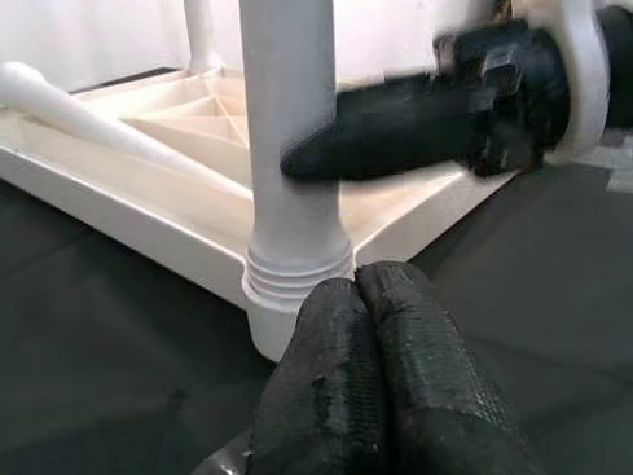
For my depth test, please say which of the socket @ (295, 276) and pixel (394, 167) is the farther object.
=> I think the socket @ (295, 276).
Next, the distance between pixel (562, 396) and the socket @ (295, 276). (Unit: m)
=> Around 0.121 m, point to point.
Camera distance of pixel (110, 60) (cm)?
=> Depth: 75.8 cm.
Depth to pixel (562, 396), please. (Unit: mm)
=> I'd estimate 215 mm.
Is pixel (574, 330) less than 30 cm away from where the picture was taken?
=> yep
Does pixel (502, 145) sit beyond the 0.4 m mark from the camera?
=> nope
